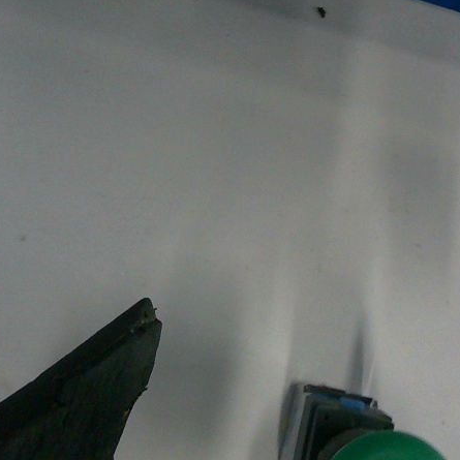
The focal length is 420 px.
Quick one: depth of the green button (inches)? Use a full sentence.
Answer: The distance between the camera and the green button comes out to 3.9 inches.
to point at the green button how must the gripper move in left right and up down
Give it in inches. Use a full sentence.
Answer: The gripper is lined up with the green button once it moves 0.6 inches right and 1.0 inches down.
